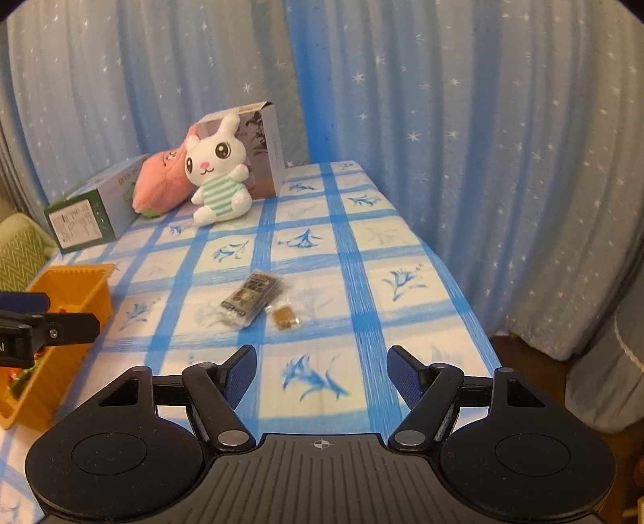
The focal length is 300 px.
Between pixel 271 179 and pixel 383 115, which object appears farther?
pixel 383 115

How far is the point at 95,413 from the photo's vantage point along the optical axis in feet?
0.18

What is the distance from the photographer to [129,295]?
1.284 feet

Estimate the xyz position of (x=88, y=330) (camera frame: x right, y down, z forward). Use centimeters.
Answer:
(-14.7, 3.2, 14.6)

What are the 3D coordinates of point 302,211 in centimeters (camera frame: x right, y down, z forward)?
(-3.2, -11.8, 51.6)

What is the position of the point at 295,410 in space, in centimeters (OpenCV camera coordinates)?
(-2.2, 11.3, 24.2)

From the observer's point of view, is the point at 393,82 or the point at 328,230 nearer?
the point at 328,230

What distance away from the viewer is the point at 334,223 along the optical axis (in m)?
0.47

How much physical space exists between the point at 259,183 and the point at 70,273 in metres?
0.39

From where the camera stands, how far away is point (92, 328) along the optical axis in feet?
0.49

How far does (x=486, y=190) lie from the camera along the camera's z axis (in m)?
0.71

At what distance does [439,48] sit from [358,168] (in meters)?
0.36

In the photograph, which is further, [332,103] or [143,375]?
[332,103]

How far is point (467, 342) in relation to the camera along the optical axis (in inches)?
10.65

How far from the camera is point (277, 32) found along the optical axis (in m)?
0.52

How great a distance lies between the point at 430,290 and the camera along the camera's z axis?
336 millimetres

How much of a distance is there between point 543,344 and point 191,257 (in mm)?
1298

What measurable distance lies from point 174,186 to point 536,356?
56.13 inches

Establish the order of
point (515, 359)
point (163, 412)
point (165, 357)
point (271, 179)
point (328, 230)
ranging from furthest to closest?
point (515, 359)
point (271, 179)
point (328, 230)
point (165, 357)
point (163, 412)

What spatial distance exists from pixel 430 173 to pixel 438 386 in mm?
730

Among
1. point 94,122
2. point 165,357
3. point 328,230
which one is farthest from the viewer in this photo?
point 94,122

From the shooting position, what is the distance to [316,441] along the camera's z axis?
56 millimetres

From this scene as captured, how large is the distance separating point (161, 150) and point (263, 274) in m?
0.73
